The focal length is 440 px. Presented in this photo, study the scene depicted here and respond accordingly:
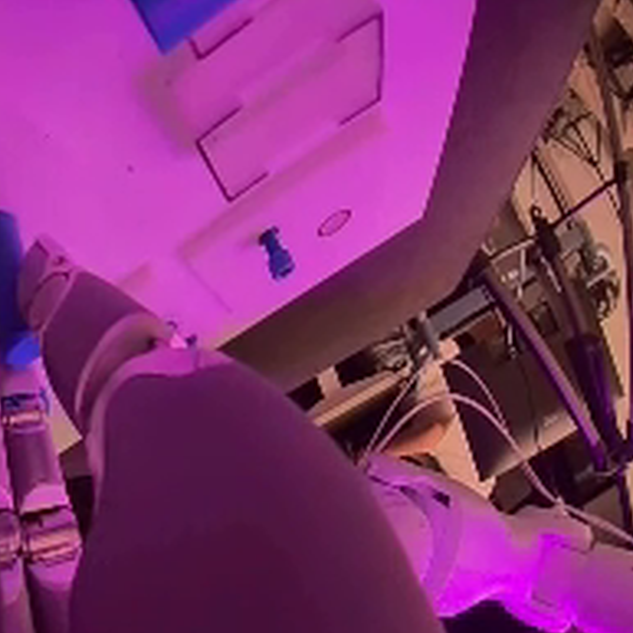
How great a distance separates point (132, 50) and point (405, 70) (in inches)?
5.12

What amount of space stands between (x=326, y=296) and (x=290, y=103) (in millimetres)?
286

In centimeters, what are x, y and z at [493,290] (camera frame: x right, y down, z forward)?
(30.4, -4.4, 77.3)

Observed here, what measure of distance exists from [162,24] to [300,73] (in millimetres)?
64

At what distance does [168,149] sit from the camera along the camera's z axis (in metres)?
0.158

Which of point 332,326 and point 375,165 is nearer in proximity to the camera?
point 375,165

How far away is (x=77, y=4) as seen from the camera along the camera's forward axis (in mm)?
96

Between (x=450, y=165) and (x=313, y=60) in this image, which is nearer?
(x=313, y=60)

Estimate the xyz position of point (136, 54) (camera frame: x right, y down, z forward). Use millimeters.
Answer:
(-47, -65, 119)

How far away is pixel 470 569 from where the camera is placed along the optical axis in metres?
0.400

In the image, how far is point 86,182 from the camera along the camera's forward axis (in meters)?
0.143

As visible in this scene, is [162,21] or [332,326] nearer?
[162,21]

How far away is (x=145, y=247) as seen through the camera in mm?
195

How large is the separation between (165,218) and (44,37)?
3.81 inches

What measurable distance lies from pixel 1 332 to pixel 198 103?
86 millimetres

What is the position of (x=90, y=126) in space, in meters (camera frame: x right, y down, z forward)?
(-0.067, -0.052, 0.127)

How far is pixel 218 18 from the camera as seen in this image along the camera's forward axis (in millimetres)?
117

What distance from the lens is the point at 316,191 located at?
0.791 ft

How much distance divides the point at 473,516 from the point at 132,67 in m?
0.413

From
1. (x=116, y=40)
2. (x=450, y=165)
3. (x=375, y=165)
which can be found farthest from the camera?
(x=450, y=165)

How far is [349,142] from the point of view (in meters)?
0.221

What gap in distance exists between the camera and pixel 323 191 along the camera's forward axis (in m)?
0.246

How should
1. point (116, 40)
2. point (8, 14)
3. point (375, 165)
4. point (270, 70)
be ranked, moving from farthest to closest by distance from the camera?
point (375, 165)
point (270, 70)
point (116, 40)
point (8, 14)
